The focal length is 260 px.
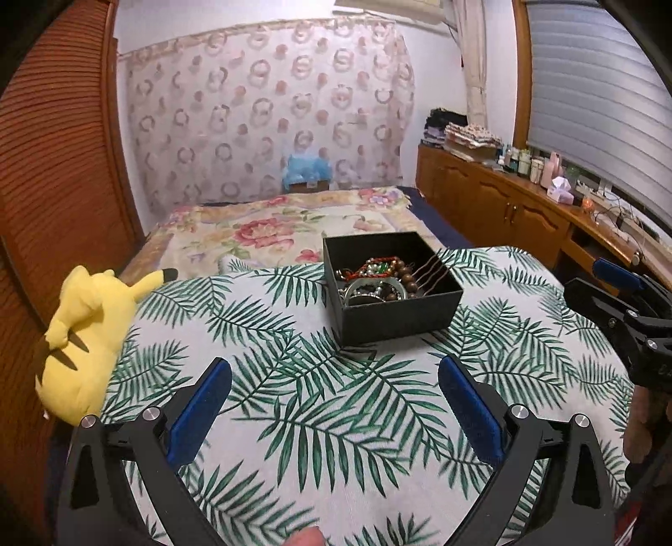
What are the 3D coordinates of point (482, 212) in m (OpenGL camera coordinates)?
(0.939, 0.473, -1.424)

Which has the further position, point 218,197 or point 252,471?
point 218,197

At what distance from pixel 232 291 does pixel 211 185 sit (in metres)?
1.90

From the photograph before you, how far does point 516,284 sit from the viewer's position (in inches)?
13.20

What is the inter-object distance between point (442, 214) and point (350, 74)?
1347mm

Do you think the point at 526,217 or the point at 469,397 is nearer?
the point at 469,397

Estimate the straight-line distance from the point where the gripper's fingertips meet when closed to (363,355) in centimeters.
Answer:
12.9

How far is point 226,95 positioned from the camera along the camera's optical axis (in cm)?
140.5

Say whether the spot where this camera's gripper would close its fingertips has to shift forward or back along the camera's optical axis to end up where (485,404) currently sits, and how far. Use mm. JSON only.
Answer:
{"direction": "back", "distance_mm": 59}

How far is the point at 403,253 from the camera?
34.5cm

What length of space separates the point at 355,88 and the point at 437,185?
3.364ft

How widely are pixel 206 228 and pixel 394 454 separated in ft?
4.05

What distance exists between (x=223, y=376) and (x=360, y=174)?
2.16m

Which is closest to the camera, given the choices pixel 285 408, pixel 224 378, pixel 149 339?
pixel 224 378

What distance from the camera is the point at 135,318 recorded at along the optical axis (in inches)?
10.94

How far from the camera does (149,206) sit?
1.74 meters

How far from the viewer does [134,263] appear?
31.13 inches

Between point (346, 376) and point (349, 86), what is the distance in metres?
2.10

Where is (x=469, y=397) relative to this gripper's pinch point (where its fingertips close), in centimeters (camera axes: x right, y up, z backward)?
(4.9, -0.6, 5.2)

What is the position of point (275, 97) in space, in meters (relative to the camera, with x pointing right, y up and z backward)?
(-0.455, 1.411, -1.523)

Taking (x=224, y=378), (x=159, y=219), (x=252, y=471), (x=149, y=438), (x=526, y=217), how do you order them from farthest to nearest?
(x=159, y=219), (x=526, y=217), (x=252, y=471), (x=224, y=378), (x=149, y=438)

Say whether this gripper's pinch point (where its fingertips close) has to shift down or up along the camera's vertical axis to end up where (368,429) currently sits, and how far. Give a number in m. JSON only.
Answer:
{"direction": "down", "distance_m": 0.086}

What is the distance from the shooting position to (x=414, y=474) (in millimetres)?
157

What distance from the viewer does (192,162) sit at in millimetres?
1647

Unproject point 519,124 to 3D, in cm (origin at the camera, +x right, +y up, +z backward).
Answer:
(132.7, 116.3, -123.6)

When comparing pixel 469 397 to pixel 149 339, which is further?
pixel 149 339

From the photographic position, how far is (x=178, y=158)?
5.203ft
